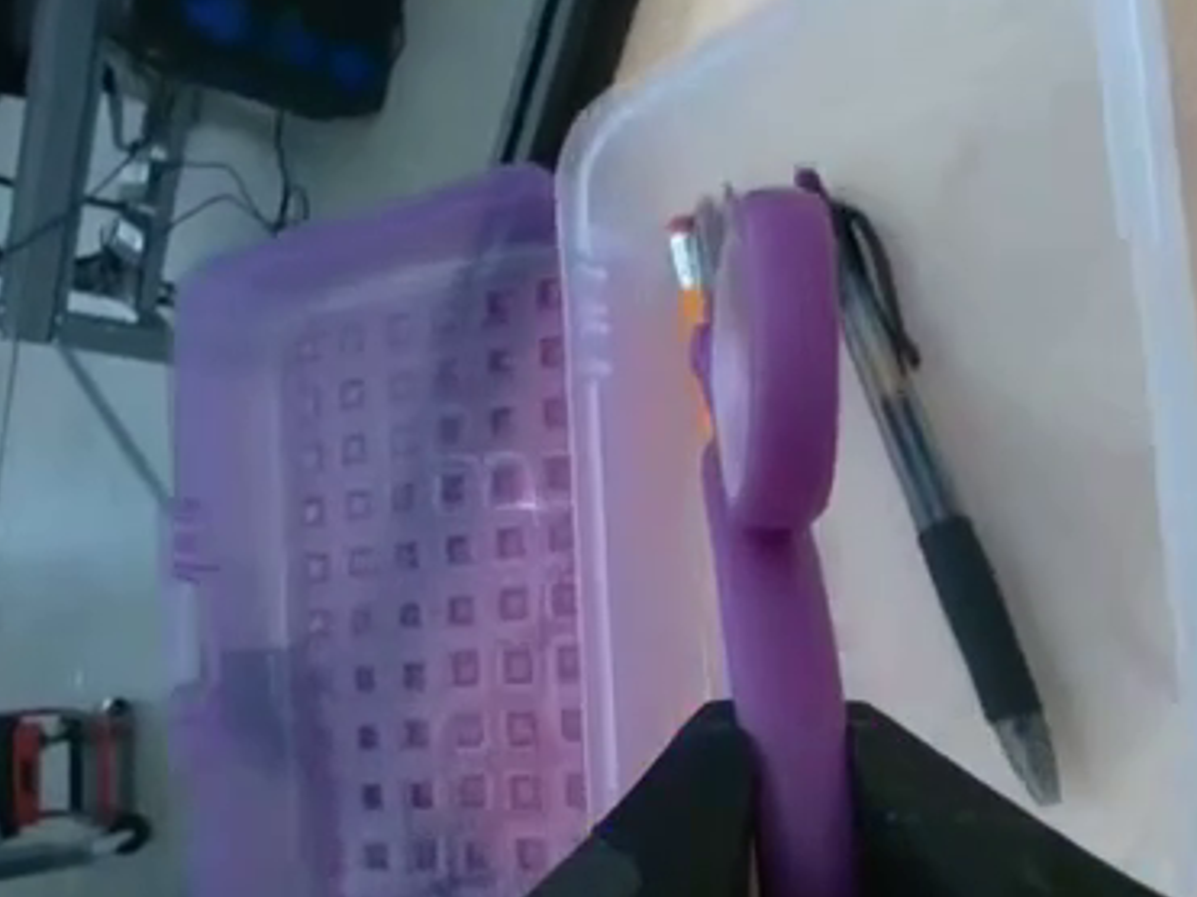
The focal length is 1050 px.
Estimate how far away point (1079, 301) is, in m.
0.188
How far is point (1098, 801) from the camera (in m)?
0.180
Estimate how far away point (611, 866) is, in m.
0.070
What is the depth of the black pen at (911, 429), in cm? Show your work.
Physical size ≈ 13.0 cm
Opposite edges: (829, 193), (1041, 803)
Apparent size = √((1041 - 829)² + (803 - 193)²) = 646 px
Distance = focal length · physical size / apparent size = 1050 · 13.0 / 646 = 21.1 cm
